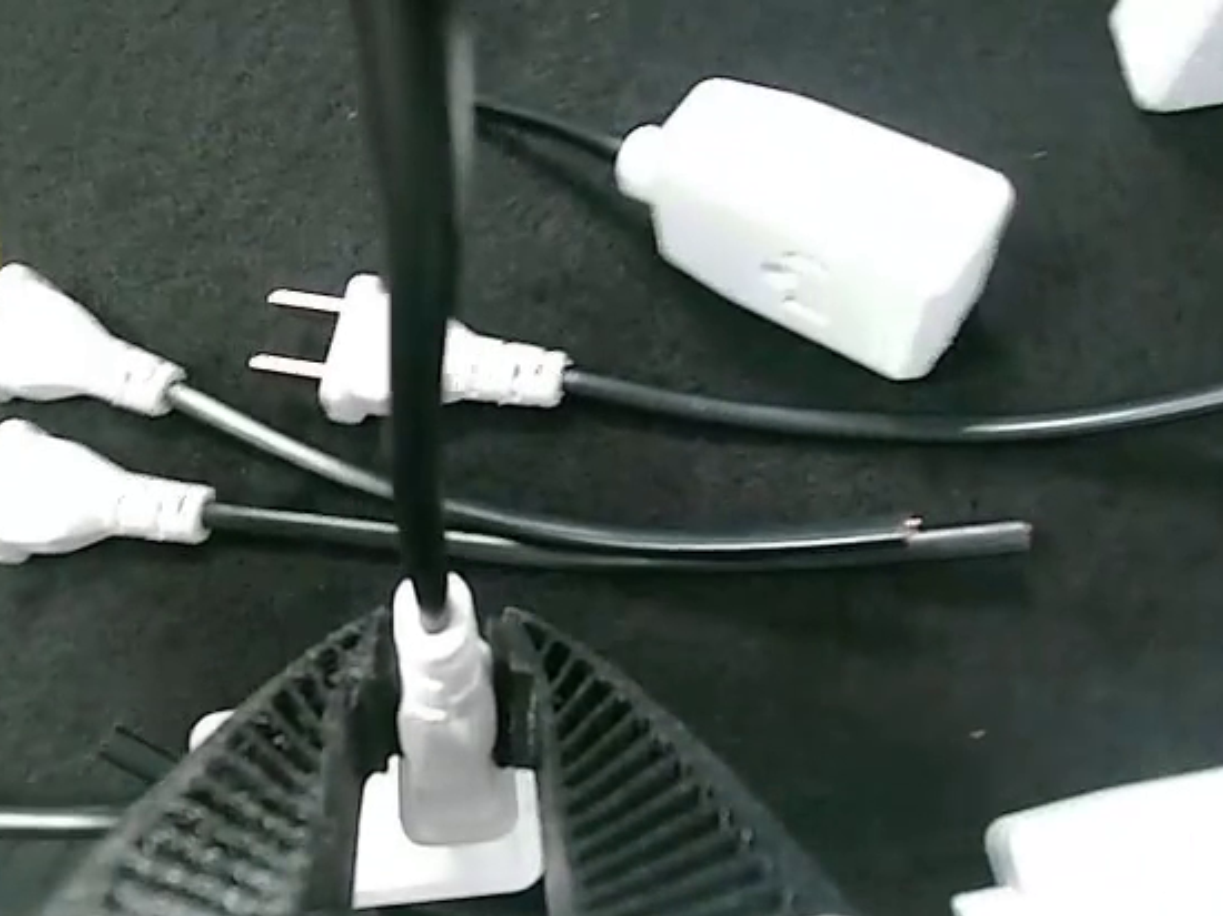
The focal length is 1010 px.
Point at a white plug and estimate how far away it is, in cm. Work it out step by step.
Position in the image: (434, 732)
Edges: (398, 712), (494, 708)
Size in the image = sqrt((494 - 398)^2 + (712 - 708)^2) = 96 px
Real size ≈ 1.1 cm
Distance = focal length * real size / size in the image = 1010 * 1.1 / 96 = 11.6 cm
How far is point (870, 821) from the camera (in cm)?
14.2
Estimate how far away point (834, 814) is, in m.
0.14
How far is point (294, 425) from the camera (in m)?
0.18
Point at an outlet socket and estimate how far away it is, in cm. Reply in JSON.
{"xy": [379, 870], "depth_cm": 13.4}
